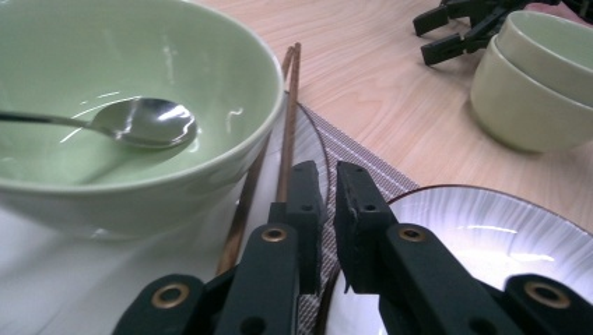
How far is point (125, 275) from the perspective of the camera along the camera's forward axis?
0.132 metres

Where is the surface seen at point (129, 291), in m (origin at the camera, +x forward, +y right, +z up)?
(0.129, -0.072, -0.053)

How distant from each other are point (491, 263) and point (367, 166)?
0.300 feet

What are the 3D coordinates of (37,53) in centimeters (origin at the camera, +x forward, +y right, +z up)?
(12.7, -11.0, 4.8)

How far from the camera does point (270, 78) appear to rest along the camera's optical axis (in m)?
0.132

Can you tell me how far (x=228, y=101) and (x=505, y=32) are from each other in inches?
8.85

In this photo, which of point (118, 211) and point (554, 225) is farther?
point (554, 225)

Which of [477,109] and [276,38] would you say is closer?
[477,109]

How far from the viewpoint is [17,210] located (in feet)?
0.275

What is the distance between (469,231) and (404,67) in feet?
0.723

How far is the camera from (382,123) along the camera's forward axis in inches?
9.89

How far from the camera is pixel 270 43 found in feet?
0.964

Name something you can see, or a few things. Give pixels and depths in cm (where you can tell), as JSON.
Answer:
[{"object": "green bowl", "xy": [139, 67], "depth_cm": 16.2}, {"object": "wooden chopsticks", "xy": [290, 131]}]

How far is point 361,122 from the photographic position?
245 millimetres

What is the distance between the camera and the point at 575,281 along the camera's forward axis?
156 mm

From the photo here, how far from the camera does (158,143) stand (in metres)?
0.157

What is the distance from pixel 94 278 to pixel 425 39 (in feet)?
1.399

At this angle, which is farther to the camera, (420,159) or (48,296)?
(420,159)
